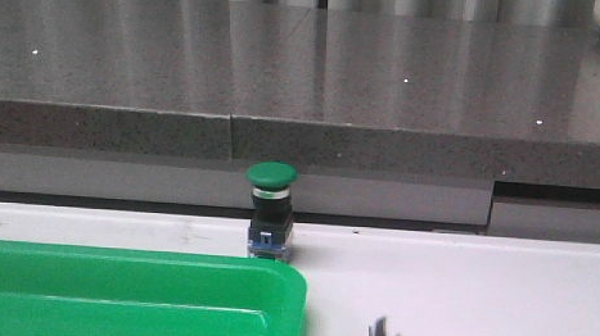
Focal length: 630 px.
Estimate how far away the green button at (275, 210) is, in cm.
46.8
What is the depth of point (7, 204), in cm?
55.2
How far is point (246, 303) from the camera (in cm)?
42.8
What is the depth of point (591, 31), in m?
1.045
